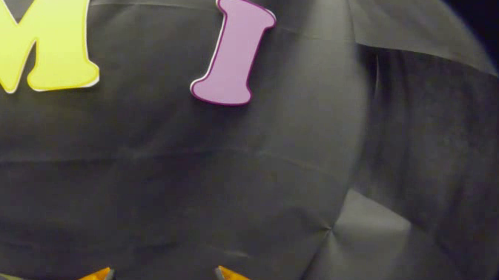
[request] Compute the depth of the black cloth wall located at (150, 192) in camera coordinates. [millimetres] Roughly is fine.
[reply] Roughly 519 millimetres
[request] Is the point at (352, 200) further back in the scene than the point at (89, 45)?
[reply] Yes
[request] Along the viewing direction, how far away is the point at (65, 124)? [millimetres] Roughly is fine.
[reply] Roughly 380 millimetres
